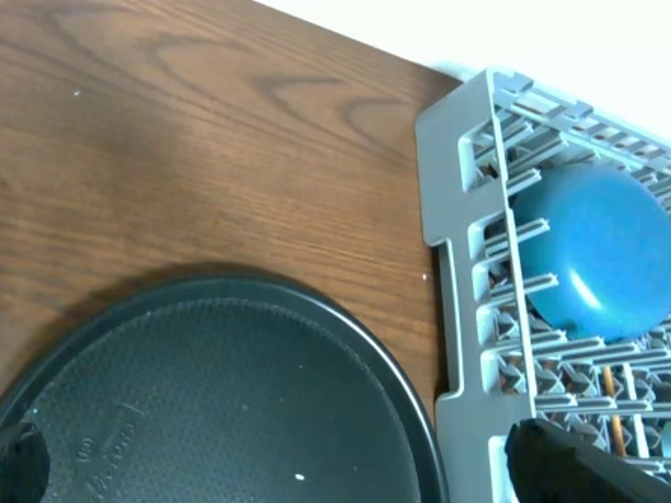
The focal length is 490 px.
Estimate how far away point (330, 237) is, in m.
0.459
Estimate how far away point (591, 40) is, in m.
0.548
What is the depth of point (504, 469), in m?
0.389
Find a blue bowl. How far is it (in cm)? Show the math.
Position in the image: (611, 251)
Edges: (587, 167), (613, 339)
Apparent span = sqrt((613 - 587)**2 + (339 - 167)**2) = 174 px
Actual span ~ 17.2 cm
Distance from the camera = focal length * actual span / apparent span = 490 * 17.2 / 174 = 48.4 cm
